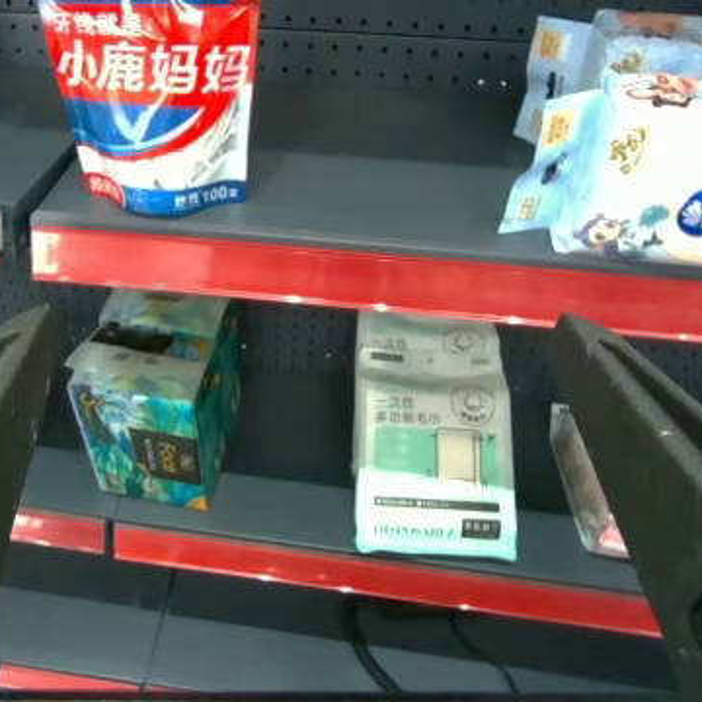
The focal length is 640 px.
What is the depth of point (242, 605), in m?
0.97
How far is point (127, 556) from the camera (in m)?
0.69
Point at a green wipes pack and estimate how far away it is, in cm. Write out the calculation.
Location: (431, 441)
Opposite edges: (355, 436), (509, 436)
Apparent size = 509 - 355 = 154 px
Real size ~ 16.7 cm
Distance = focal length * real size / apparent size = 640 * 16.7 / 154 = 69.4 cm
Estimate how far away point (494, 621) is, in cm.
96.7
